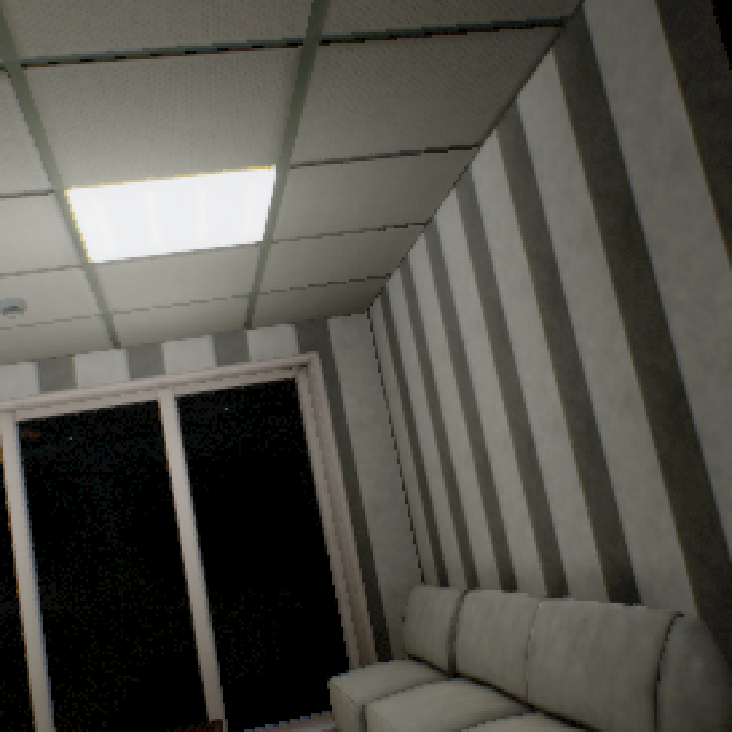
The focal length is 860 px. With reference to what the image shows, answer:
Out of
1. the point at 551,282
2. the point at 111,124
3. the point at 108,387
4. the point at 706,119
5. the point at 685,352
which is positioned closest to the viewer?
the point at 706,119

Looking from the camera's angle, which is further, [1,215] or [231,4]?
[1,215]

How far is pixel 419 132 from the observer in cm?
390

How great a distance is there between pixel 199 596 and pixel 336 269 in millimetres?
2715

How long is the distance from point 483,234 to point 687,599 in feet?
6.78

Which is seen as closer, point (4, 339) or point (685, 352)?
point (685, 352)

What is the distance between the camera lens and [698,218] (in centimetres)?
269

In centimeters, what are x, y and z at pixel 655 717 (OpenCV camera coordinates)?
(100, 123, 302)

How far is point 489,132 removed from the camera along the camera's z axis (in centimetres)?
409

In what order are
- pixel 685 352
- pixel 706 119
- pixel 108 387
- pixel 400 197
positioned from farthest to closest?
1. pixel 108 387
2. pixel 400 197
3. pixel 685 352
4. pixel 706 119

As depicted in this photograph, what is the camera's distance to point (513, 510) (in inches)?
180

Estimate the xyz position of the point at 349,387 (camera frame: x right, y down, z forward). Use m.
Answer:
(-0.14, 0.17, 6.90)

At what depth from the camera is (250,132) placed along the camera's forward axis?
3573 millimetres

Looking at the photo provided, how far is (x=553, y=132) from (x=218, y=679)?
472 cm

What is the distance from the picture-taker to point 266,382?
6953mm

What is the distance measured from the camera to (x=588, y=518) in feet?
12.3

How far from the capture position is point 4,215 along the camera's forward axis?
3868 mm

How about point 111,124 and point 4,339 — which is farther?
point 4,339

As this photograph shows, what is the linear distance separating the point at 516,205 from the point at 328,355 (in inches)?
126

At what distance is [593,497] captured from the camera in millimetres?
3662

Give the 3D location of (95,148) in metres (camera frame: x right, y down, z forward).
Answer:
(-1.10, -0.88, 3.44)

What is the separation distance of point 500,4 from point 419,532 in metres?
4.32

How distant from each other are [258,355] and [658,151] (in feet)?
14.5
